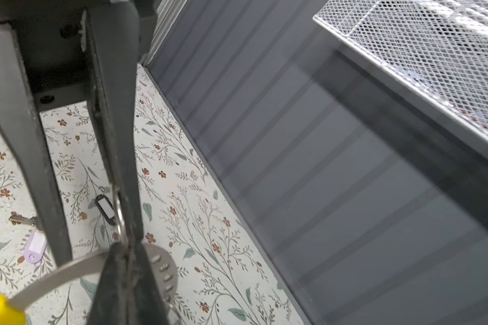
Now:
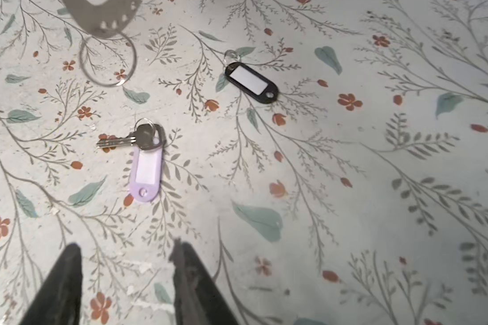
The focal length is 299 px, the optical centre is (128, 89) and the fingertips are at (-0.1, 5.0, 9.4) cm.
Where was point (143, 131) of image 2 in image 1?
[41, 218]
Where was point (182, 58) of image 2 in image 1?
[74, 180]
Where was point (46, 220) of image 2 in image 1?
out of view
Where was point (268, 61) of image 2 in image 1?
[119, 201]
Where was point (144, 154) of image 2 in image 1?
[38, 233]
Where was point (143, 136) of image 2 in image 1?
[40, 221]
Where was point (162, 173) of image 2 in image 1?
[45, 248]
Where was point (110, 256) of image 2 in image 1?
[1, 292]
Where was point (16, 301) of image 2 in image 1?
out of view
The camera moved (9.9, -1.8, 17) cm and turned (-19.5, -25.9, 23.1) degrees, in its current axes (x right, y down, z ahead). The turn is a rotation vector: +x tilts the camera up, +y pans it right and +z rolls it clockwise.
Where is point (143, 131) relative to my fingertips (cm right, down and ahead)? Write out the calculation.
Match in image 1: (41, 218)
Lens distortion: small, but non-square pixels can throw off triangulation
Depth by eye ≈ 24.2 cm
Right of the camera ≈ 1.2 cm
Down from the camera ≈ 3.2 cm
From the fingertips = (right, down, depth) - fingertips = (1.2, 3.2, 24.2) - (-0.1, 5.0, 9.4) = (1.3, -1.8, 14.8) cm
Between the fingers? no
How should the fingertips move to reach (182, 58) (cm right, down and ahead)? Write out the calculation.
Match in image 1: (74, 180)
Lens distortion: small, but non-square pixels can throw off triangulation
Depth by eye ≈ 29.1 cm
Right of the camera = (x - centre x) * depth / focal length = (182 - 128) * 29.1 / 299 = 5.3 cm
Down from the camera = (y - centre y) * depth / focal length = (58 - 89) * 29.1 / 299 = -3.0 cm
From the fingertips = (right, down, depth) - fingertips = (5.3, -3.0, 29.1) - (-0.1, 5.0, 9.4) = (5.4, -8.0, 19.7) cm
Between the fingers? no
